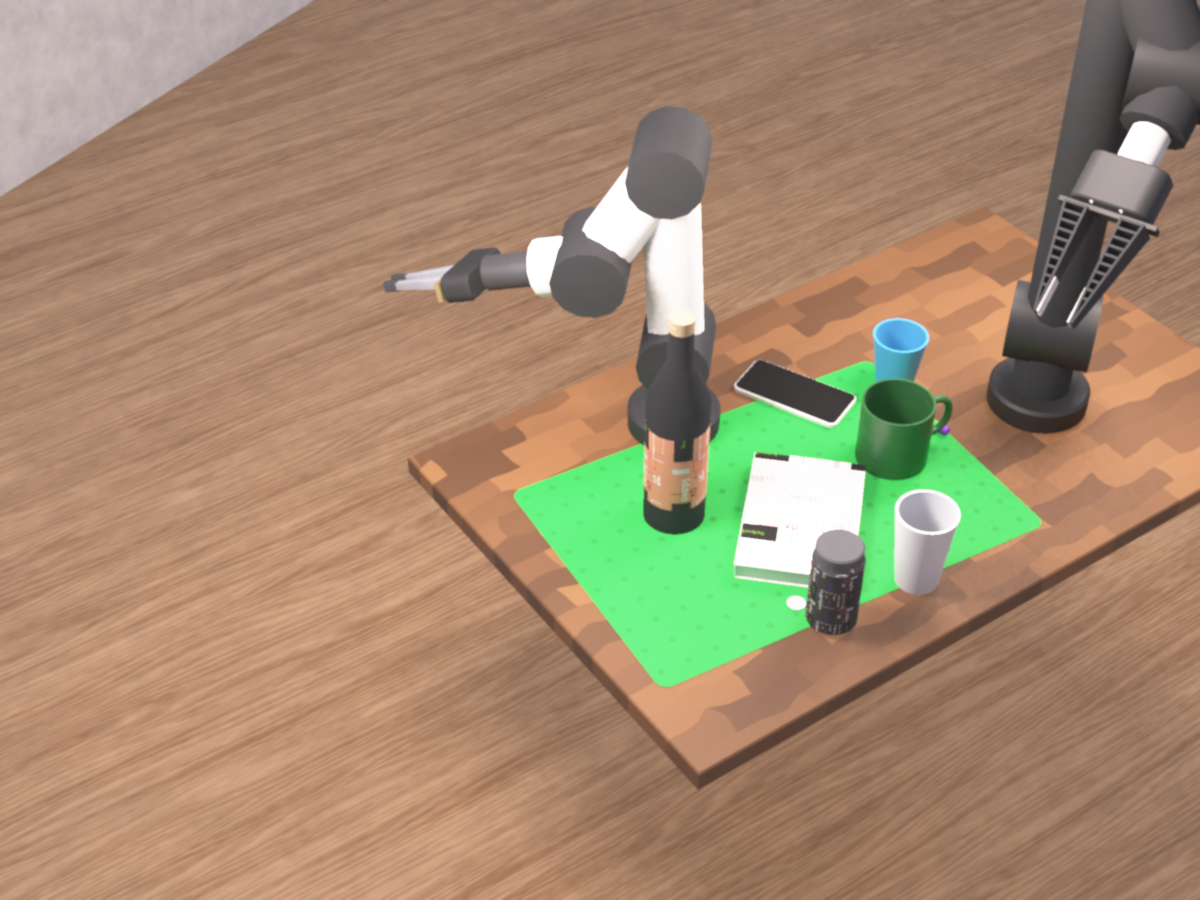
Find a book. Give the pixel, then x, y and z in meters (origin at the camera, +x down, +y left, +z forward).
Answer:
[794, 514], at (0.078, -0.234, 2.164)

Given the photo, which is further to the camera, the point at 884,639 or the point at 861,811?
the point at 861,811

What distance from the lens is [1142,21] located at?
1877 mm

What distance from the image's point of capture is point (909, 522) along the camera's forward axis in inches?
82.27

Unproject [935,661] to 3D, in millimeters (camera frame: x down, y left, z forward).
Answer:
(346, -549, 2939)

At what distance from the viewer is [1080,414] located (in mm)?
2311

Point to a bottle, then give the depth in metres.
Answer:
(677,435), 2.063 metres

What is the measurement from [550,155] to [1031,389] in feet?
6.525

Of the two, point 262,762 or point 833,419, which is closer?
point 833,419

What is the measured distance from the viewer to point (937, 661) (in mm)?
2939

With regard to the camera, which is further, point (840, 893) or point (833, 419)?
point (840, 893)

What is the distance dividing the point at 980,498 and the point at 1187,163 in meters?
2.155

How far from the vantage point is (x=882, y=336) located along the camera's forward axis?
236.9cm

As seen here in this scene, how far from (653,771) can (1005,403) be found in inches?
33.24

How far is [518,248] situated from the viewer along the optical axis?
3807 mm

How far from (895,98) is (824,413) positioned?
2140 mm

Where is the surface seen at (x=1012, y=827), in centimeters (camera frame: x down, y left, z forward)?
(56.6, -61.8, 269.2)

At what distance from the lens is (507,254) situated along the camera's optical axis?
7.068 ft

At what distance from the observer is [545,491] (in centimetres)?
222.6
